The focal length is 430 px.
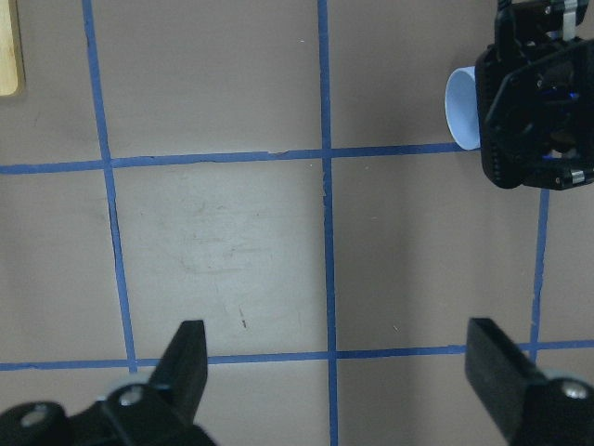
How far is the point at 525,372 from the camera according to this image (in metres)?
0.109

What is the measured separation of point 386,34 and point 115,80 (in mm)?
283

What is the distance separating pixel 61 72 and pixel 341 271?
1.195 ft

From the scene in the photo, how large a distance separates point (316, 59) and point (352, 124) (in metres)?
0.076

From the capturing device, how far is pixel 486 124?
0.845 feet

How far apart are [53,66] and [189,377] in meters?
0.445

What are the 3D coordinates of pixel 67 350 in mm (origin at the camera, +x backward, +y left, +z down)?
(-513, 281, 153)

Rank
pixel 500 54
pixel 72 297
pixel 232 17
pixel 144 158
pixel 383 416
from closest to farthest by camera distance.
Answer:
1. pixel 500 54
2. pixel 232 17
3. pixel 144 158
4. pixel 72 297
5. pixel 383 416

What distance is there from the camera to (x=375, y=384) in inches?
20.62

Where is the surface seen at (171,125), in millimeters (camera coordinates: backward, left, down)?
(-460, 141, -101)

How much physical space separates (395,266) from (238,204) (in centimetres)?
18.9

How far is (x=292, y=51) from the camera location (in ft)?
1.461

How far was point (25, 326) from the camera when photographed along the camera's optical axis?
0.506 m

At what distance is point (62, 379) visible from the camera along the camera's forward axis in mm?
521

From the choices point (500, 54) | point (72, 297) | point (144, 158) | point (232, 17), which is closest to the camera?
point (500, 54)

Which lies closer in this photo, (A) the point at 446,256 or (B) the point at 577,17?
(B) the point at 577,17

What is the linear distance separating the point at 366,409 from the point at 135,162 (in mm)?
395

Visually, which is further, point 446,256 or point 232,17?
point 446,256

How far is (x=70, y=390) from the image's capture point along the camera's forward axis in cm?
52.3

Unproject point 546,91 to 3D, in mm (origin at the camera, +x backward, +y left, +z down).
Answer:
(-248, -138, -74)

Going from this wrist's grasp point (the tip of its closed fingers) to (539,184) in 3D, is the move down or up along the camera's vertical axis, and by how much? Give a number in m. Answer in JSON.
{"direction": "up", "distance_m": 0.060}

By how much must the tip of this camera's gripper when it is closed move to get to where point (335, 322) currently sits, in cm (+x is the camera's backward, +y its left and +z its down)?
(-34.8, -2.5, 8.0)

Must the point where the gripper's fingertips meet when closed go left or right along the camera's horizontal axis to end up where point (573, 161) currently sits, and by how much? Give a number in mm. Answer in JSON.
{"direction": "right", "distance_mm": 133}

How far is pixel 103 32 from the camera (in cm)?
44.1

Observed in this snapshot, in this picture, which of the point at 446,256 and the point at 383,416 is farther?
the point at 383,416

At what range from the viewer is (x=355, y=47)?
1.459 ft

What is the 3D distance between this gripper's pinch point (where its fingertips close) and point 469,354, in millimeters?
46
